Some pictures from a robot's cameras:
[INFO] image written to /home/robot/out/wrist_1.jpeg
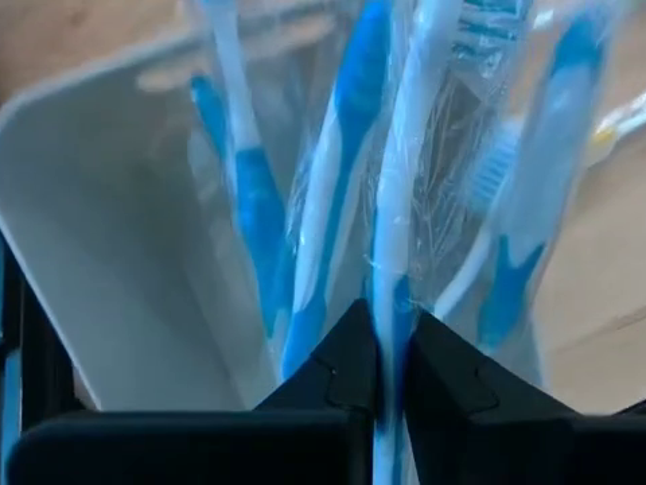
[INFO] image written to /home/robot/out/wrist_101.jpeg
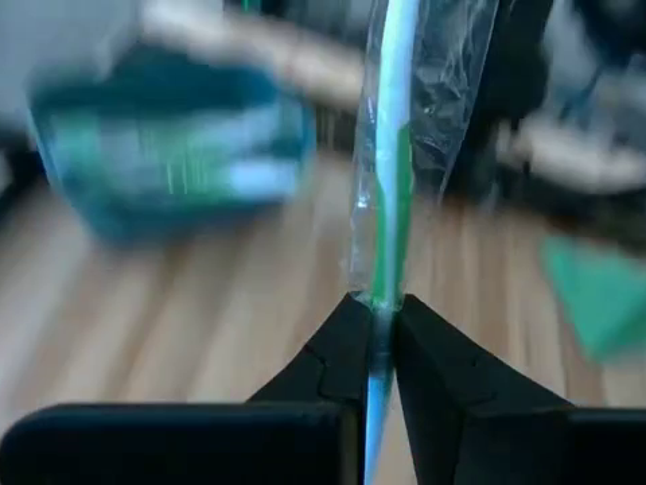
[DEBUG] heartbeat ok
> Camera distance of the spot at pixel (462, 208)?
48.0 cm
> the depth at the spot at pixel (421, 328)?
8.3 cm
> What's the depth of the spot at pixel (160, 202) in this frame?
34.0 cm
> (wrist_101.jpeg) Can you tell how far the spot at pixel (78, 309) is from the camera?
32.8 cm
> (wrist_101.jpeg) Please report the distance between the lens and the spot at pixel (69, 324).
32.1 cm
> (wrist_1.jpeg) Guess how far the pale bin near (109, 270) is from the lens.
15.1 cm
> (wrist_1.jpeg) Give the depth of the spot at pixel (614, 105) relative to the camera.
18.2 cm
